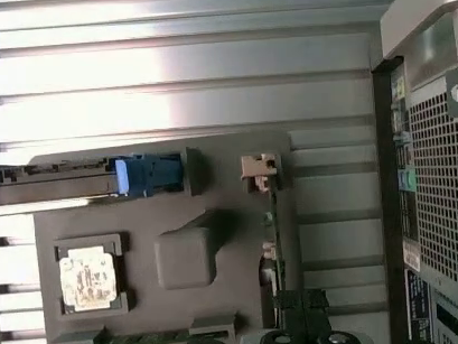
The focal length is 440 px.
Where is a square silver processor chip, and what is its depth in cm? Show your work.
Pixel: (89, 279)
Edges: (85, 248), (91, 309)
Apparent span = sqrt((91 - 85)**2 + (309 - 248)**2) = 61 px
Real span ~ 4.9 cm
Depth = focal length * real span / apparent span = 440 * 4.9 / 61 = 35.3 cm
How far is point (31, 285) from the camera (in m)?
0.371
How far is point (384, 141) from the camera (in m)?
0.353
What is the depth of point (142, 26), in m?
0.373
